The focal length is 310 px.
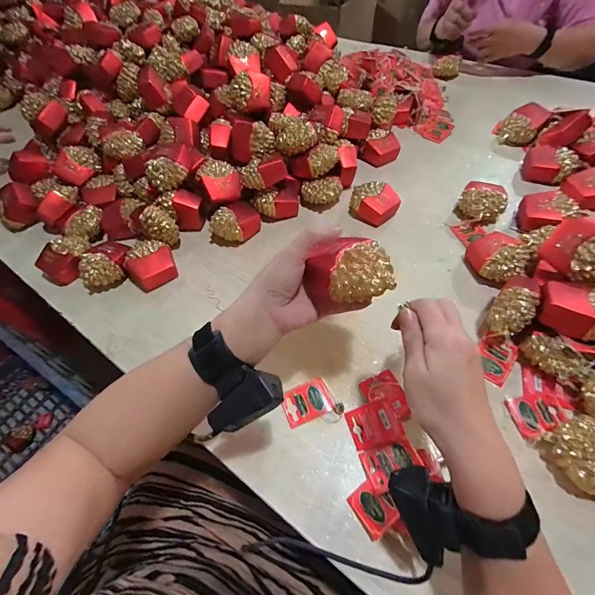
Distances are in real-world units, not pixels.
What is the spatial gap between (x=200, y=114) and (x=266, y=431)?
0.59 metres

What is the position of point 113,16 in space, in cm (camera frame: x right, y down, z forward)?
(-46.0, -70.2, 78.3)

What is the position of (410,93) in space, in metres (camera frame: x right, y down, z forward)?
(0.255, -0.460, 0.707)

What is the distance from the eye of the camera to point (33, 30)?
2.996 ft

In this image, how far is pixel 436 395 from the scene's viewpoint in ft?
0.78

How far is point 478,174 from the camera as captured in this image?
0.63 m

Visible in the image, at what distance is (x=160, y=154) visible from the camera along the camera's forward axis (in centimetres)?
52.0

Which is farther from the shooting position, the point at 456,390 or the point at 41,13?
the point at 41,13

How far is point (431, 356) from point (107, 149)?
25.93 inches

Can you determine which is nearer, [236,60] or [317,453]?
[317,453]

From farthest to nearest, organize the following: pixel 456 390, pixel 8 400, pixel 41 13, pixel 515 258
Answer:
pixel 8 400 > pixel 41 13 > pixel 515 258 > pixel 456 390

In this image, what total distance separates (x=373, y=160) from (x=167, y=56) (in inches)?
21.91

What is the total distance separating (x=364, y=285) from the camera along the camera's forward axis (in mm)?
276

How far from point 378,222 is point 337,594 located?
0.56 m

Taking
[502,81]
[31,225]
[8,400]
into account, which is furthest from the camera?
[8,400]

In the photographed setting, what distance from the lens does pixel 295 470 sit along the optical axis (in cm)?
36.6

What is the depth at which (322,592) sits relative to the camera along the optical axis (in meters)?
0.42

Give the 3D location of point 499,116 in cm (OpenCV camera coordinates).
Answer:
(46.6, -41.6, 72.3)

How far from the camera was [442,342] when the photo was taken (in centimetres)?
24.8

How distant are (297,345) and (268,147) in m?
0.39

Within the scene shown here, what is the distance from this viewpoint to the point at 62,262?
1.694 feet

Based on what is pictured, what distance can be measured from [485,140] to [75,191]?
2.808 ft

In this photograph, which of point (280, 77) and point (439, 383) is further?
point (280, 77)
